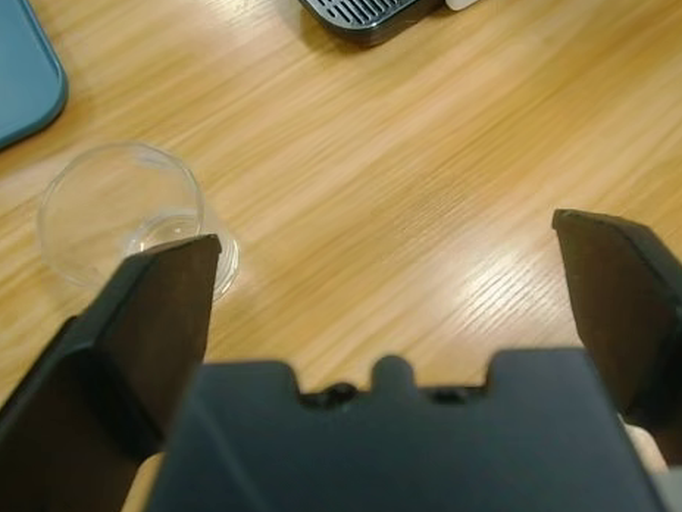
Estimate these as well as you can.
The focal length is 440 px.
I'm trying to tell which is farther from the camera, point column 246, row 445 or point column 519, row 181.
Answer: Point column 519, row 181
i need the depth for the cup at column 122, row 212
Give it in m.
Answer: 0.297 meters
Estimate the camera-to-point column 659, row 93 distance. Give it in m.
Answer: 0.324 meters
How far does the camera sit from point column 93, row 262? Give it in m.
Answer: 0.288 meters
